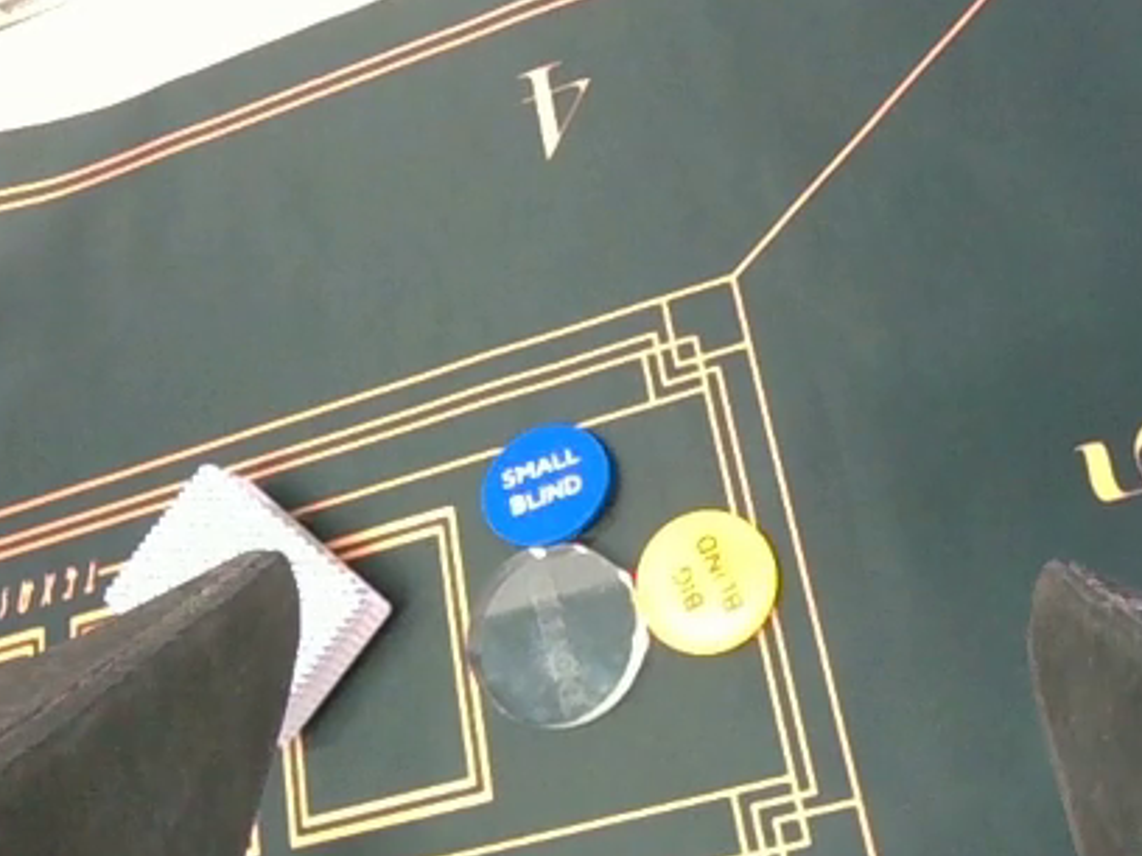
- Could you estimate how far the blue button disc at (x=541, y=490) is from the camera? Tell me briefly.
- From the lens, the blue button disc at (x=541, y=490) is about 43.6 cm away.
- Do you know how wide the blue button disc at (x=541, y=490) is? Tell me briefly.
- To grasp the blue button disc at (x=541, y=490), the gripper must open about 4.9 cm.
